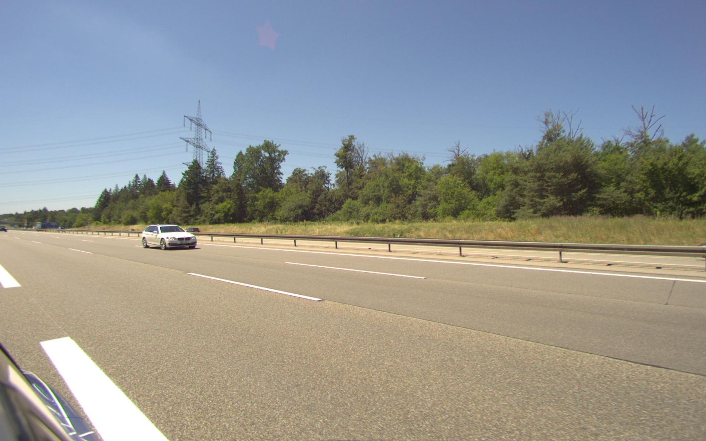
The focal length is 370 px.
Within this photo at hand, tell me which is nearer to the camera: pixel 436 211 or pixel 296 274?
pixel 296 274

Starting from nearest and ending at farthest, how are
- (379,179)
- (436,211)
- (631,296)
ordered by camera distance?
(631,296) → (436,211) → (379,179)

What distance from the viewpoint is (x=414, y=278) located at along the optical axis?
32.5 feet

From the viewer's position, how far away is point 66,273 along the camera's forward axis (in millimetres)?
11729

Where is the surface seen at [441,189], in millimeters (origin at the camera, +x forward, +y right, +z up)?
(62010, 15857, 4869)

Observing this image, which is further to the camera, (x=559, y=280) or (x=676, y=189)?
(x=676, y=189)

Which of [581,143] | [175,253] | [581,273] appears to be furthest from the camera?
[581,143]

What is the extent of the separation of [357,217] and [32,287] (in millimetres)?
71288

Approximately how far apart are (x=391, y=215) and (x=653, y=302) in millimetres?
59309

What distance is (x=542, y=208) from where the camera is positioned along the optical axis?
49008mm

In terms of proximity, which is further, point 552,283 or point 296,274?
point 296,274

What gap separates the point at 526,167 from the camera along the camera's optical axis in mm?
58529

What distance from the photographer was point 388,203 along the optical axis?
78.1 metres

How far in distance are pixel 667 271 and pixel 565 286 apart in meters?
4.95

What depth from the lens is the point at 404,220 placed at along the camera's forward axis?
211ft

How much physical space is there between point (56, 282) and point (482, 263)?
13202 mm

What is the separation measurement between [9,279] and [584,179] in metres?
59.7

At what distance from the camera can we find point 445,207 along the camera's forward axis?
60.4m

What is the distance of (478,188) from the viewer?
7442 centimetres

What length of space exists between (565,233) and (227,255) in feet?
96.9

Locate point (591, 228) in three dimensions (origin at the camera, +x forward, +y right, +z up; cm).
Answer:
(3240, 2156, -75)

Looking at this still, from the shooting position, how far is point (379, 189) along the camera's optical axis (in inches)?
3042

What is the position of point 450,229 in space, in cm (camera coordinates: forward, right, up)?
(4194, 1182, -116)
